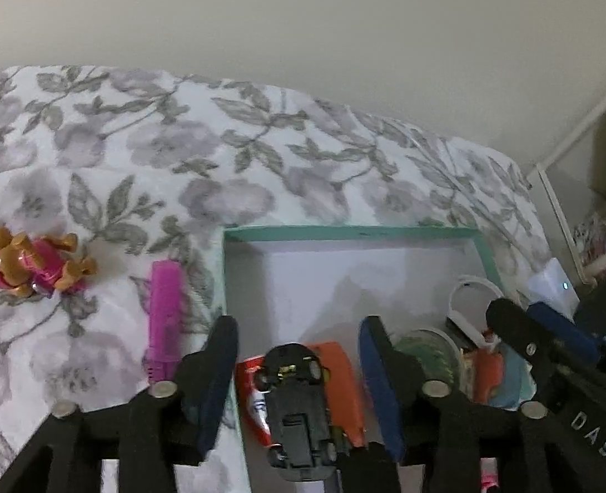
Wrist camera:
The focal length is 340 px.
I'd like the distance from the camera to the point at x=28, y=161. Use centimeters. 21.6 cm.
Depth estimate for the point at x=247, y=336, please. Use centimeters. 21.0 cm.
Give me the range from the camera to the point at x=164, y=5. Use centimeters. 25.9 cm.
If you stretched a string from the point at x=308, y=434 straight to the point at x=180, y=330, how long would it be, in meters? 0.102 m.
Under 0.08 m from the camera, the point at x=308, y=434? Nope.
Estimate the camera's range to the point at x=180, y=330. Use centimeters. 20.2 cm.
